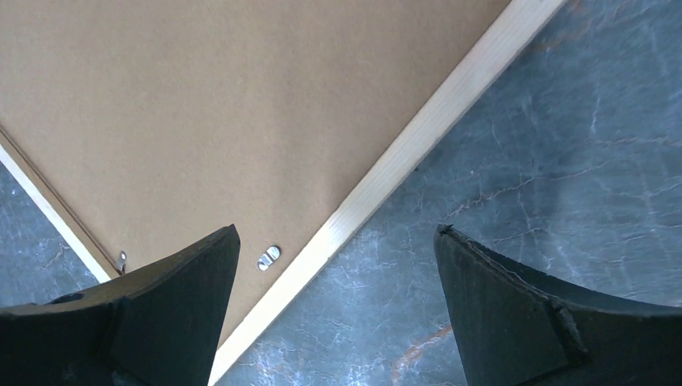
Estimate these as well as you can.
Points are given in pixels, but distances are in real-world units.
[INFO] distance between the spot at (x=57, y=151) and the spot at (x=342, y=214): 25.9 cm
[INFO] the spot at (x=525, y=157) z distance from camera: 15.8 cm
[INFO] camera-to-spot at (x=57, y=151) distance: 28.8 cm
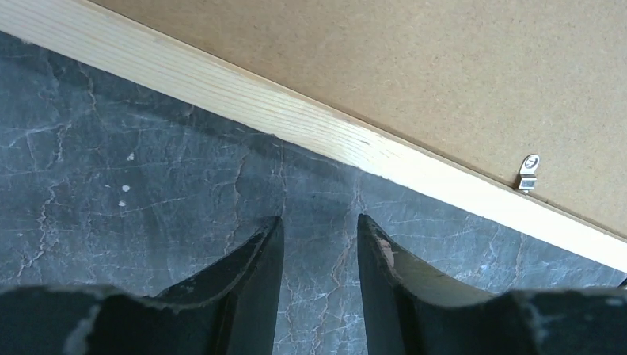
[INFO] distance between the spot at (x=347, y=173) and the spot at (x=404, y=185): 2.5 cm
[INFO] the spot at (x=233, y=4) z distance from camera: 10.3 cm
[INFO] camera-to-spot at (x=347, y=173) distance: 14.5 cm
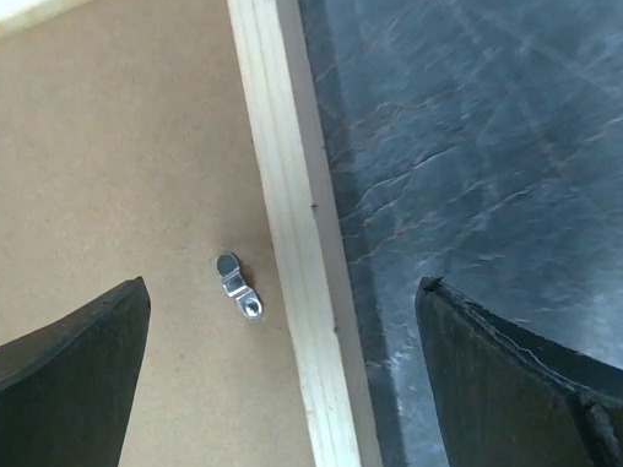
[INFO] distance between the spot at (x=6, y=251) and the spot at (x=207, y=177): 9.7 cm
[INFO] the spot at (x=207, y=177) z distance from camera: 17.0 cm
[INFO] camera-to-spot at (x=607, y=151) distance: 14.5 cm
